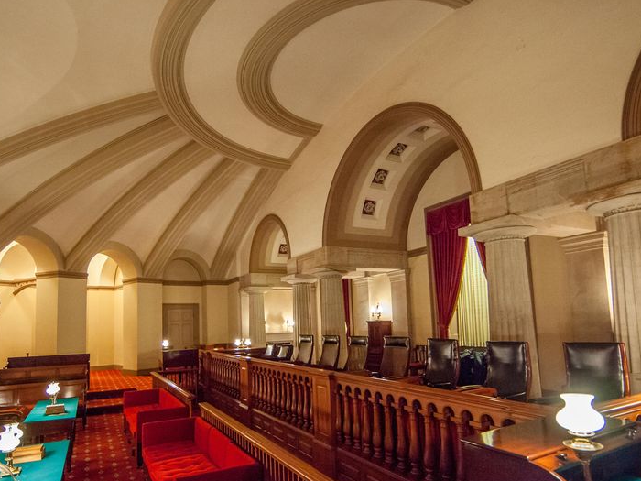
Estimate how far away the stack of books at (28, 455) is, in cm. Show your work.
Opposite edges: (11, 456), (45, 451)
Real size ≈ 29.3 cm
Size in pixels = √((45 − 11)² + (456 − 451)²) = 34 px
Focal length ≈ 390 px
Depth = focal length × real size ÷ size in pixels = 390 × 29.3 ÷ 34 = 336.1 cm
